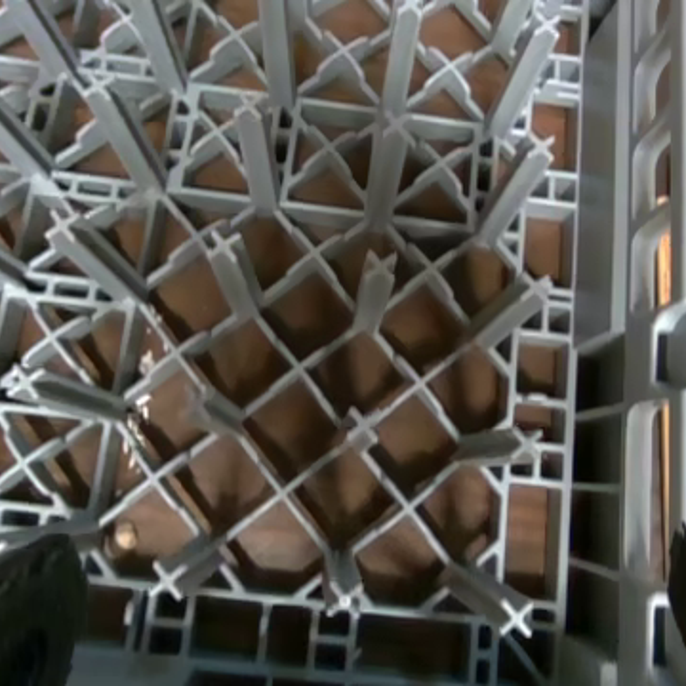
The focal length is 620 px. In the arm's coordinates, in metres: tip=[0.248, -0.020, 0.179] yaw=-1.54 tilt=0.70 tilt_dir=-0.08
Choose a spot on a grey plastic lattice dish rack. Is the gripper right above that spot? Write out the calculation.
Grey plastic lattice dish rack: at (61, 170)
Going straight down, the gripper lands at: (327, 518)
Error right in the image: about -0.129 m
Error up in the image: about 0.158 m
Image right, in the arm's axes = (cos(yaw), sin(yaw)) = (cos(-1.54), sin(-1.54)) = (0.031, -1.000)
Image up, in the arm's axes = (-sin(yaw), cos(yaw)) = (1.000, 0.031)
Move = error right * image right + error up * image up = -0.129 * (0.031, -1.000) + 0.158 * (1.000, 0.031) = (0.154, 0.134) m
Target = tip + move = (0.248, -0.020) + (0.154, 0.134) = (0.402, 0.114) m
Distance to move = sqrt(0.154^2 + 0.134^2) = 0.204 m
Lined up (within 0.02 m)? 0.204 >= 0.02, so no
